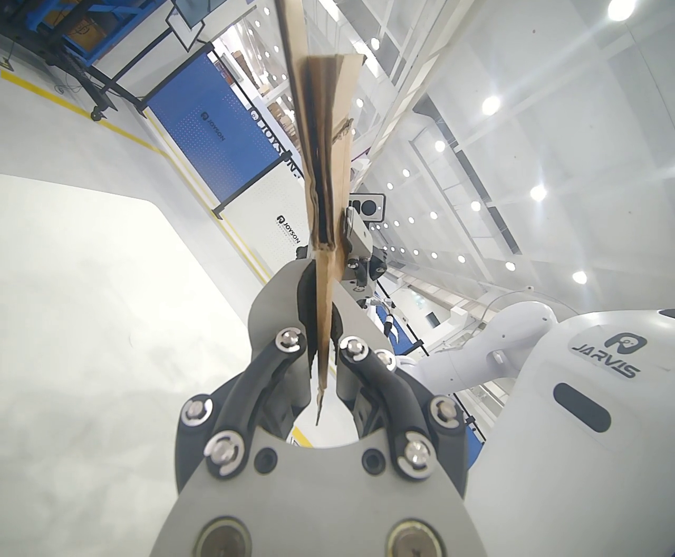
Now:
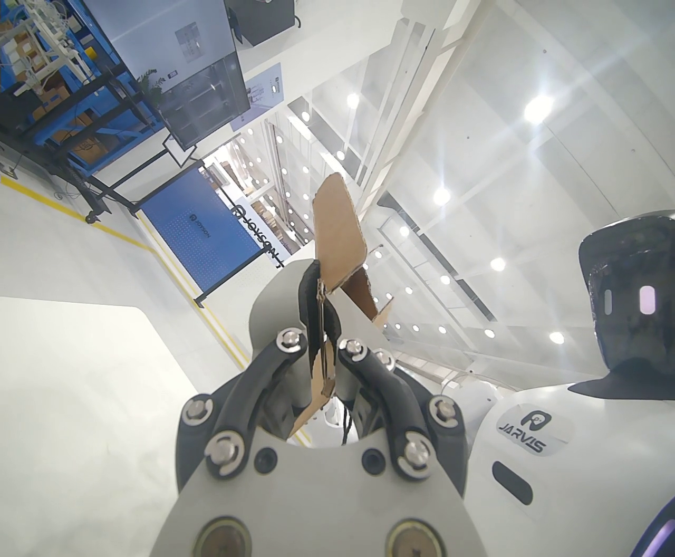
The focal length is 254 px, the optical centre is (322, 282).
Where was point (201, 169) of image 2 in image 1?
[212, 56]
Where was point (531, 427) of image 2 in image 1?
[620, 350]
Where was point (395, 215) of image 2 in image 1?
[432, 126]
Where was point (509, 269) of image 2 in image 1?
[549, 199]
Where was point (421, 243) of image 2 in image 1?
[456, 162]
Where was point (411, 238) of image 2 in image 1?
[446, 155]
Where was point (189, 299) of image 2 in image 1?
[207, 210]
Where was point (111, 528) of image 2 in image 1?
[139, 419]
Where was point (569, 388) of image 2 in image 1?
[661, 313]
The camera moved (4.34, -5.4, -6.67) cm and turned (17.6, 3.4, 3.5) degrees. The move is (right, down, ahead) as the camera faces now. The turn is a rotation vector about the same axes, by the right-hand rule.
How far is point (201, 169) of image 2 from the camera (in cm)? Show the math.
Match in image 1: (212, 56)
Lens distortion: too large to triangulate
Depth by eye ≈ 354.3 cm
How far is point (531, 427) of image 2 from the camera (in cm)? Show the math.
Match in image 1: (620, 350)
Lens distortion: too large to triangulate
Depth by eye ≈ 28.6 cm
